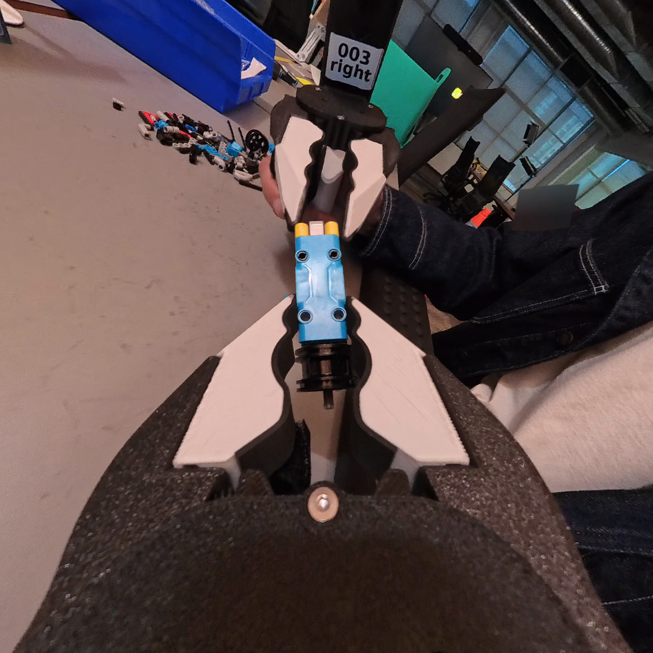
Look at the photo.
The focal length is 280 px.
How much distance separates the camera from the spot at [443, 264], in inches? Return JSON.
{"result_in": 14.2}

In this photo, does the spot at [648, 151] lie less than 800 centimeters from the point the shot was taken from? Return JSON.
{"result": true}

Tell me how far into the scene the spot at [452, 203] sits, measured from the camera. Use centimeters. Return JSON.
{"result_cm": 429.1}

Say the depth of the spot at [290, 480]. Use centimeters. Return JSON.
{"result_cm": 16.7}

